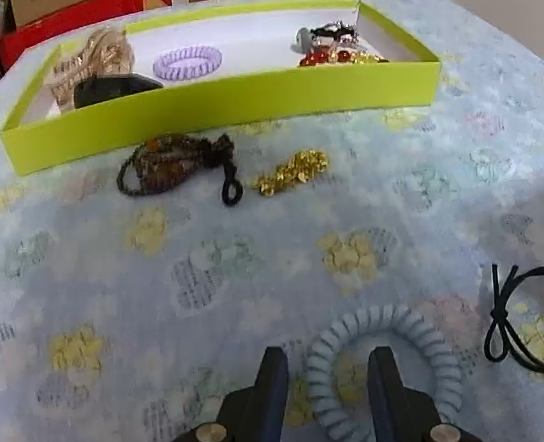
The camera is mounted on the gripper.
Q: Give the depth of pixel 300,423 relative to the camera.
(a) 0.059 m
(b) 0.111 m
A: (b) 0.111 m
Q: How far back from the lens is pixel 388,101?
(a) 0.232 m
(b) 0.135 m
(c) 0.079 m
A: (a) 0.232 m
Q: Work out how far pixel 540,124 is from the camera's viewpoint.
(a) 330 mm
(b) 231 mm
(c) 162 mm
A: (b) 231 mm
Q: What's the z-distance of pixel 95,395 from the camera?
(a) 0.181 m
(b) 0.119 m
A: (b) 0.119 m
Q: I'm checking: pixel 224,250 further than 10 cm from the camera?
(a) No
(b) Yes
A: (b) Yes
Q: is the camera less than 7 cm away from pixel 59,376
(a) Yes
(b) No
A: (b) No
